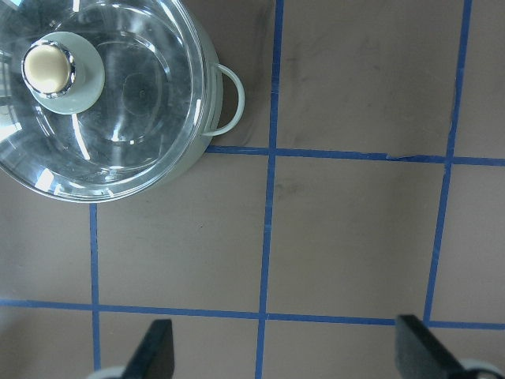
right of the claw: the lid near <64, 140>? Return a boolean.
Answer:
False
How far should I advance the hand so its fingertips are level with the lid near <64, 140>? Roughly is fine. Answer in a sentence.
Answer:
The axial distance from the jaws to the lid near <64, 140> is 26 centimeters.
